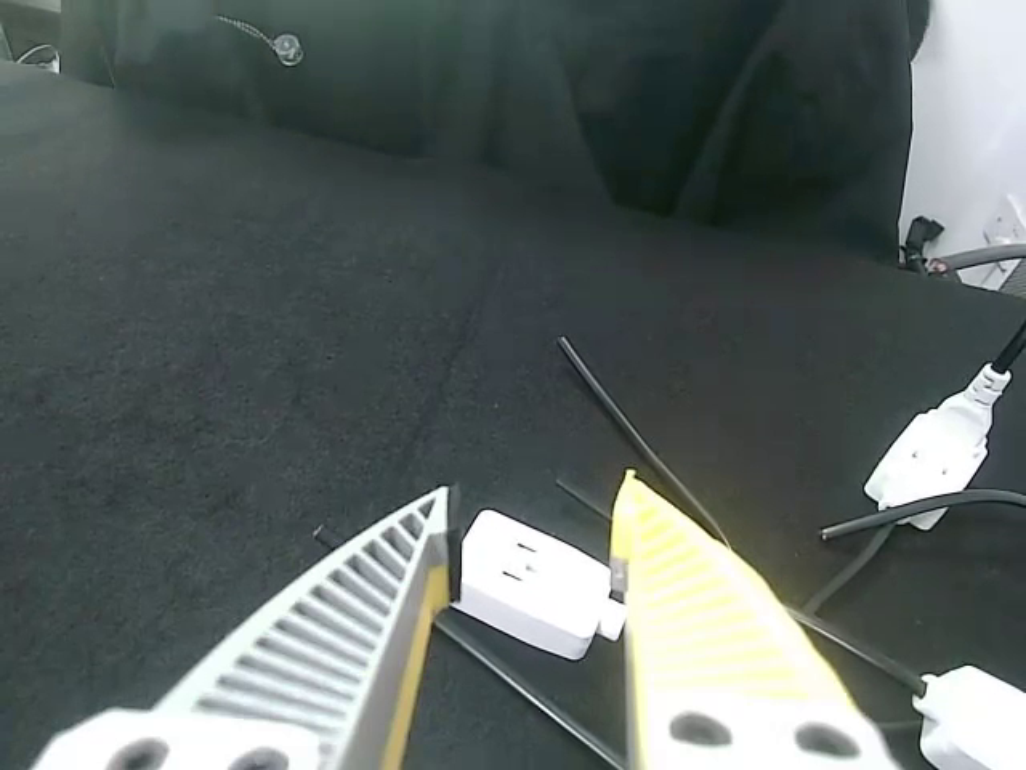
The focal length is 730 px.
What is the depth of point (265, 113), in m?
0.46
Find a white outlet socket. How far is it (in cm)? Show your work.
Pixel: (526, 584)
Endpoints: (518, 638), (562, 540)
Apparent size = sqrt((562 - 518)^2 + (638 - 540)^2) = 107 px
True size ≈ 3.3 cm
Distance from the camera = focal length * true size / apparent size = 730 * 3.3 / 107 = 22.5 cm
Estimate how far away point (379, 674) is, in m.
0.08
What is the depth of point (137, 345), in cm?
30.4
